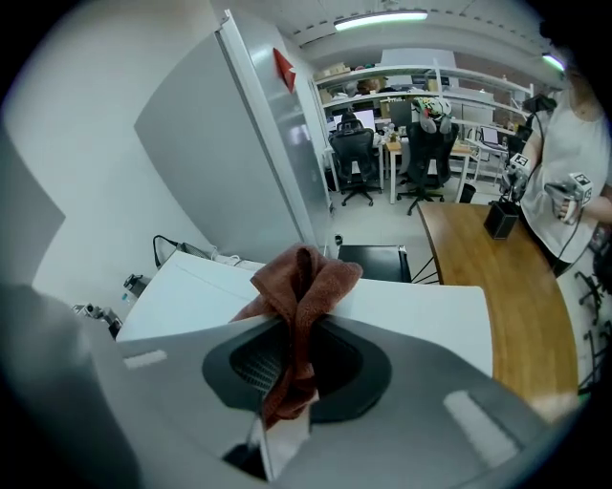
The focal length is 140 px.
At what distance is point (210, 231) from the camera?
24.39 inches

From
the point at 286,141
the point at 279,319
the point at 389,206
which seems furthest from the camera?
the point at 389,206

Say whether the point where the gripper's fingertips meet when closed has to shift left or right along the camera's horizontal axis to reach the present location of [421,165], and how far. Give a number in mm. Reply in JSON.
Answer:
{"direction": "right", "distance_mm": 1254}

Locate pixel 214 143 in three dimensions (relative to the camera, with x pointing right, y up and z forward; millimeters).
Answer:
(-265, 289, 338)

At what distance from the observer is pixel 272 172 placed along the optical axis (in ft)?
1.266

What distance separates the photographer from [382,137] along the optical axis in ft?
5.925

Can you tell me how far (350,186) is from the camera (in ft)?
7.411

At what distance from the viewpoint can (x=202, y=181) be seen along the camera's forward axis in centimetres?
43.5

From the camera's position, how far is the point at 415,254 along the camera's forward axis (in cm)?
127.5

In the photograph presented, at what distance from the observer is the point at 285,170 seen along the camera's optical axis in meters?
0.361

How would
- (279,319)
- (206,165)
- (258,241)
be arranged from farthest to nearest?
(258,241), (206,165), (279,319)

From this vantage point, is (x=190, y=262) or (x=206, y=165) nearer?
(x=190, y=262)

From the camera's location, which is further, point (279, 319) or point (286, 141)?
point (286, 141)

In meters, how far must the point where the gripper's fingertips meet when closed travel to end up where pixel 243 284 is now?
0.098

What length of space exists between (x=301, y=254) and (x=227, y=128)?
0.425 meters

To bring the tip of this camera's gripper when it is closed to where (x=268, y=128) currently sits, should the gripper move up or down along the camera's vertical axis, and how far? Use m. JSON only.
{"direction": "up", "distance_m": 0.325}

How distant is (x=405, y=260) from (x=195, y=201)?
107.7 cm

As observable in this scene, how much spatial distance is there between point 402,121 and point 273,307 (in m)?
2.495

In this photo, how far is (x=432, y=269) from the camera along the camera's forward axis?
3.661 ft

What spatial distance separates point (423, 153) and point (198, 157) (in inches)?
70.80

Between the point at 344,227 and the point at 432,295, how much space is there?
5.207ft

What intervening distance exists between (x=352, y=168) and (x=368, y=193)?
1.961 ft

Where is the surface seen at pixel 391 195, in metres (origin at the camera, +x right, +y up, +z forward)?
(1.220, 0.648, 1.793)

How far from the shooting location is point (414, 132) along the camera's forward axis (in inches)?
38.08

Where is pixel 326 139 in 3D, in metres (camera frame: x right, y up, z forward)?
(0.372, 1.708, 2.118)

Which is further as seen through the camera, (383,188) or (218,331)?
(383,188)

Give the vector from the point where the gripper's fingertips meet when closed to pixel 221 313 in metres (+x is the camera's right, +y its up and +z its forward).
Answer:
(-0.092, -0.034, 0.042)
